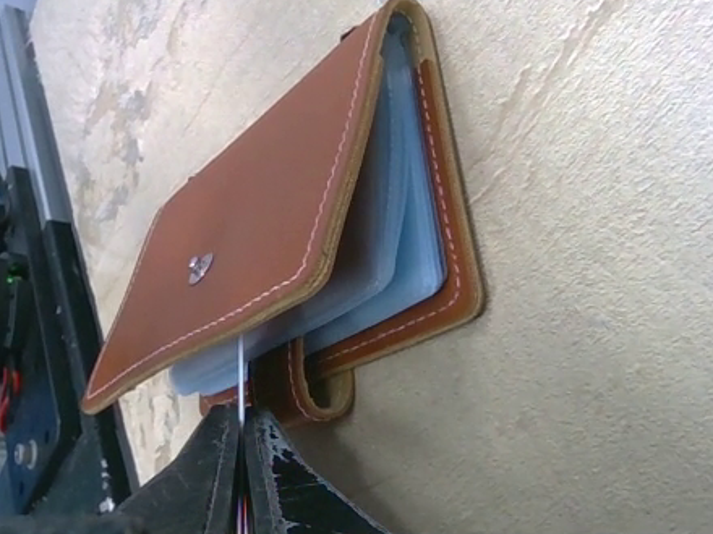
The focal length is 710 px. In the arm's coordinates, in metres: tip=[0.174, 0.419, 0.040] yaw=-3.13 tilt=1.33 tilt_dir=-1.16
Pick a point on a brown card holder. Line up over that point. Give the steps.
Brown card holder: at (266, 219)
Going straight down, the gripper lands at: (348, 435)
Offset right in the image ≈ 0.019 m, after correcting for the viewing angle (in raw pixels, the point is left of the landing spot)
Offset up in the image ≈ 0.039 m
Image right, in the arm's axes = (cos(yaw), sin(yaw)) = (cos(-3.13), sin(-3.13)) = (-1.000, -0.012)
Image up, in the arm's axes = (-sin(yaw), cos(yaw)) = (0.012, -1.000)
Move = offset right × image right + offset up × image up = 0.019 × (-1.000, -0.012) + 0.039 × (0.012, -1.000) = (-0.019, -0.039) m
Goal = tip + move = (0.174, 0.419) + (-0.019, -0.039) = (0.155, 0.380) m
Distance to move = √((-0.019)² + (-0.039)²) = 0.043 m
Lined up to begin with (within 0.02 m)? 0.043 ≥ 0.02, so no
